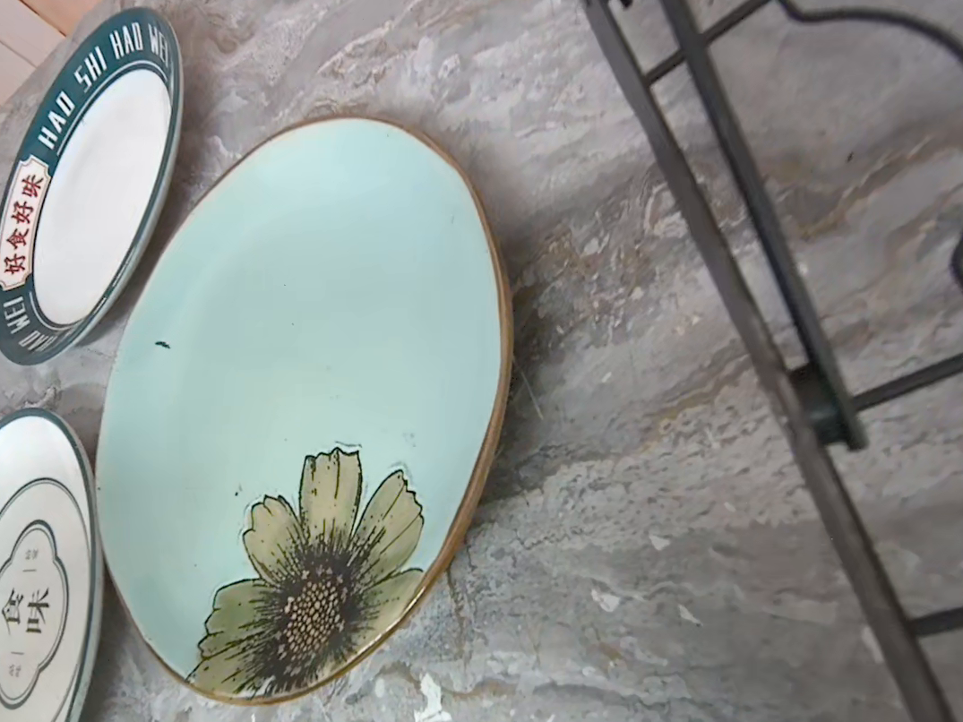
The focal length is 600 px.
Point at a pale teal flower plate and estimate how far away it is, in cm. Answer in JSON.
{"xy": [303, 365], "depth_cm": 23.2}
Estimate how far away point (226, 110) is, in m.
0.310
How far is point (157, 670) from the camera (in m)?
0.257
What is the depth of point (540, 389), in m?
0.178
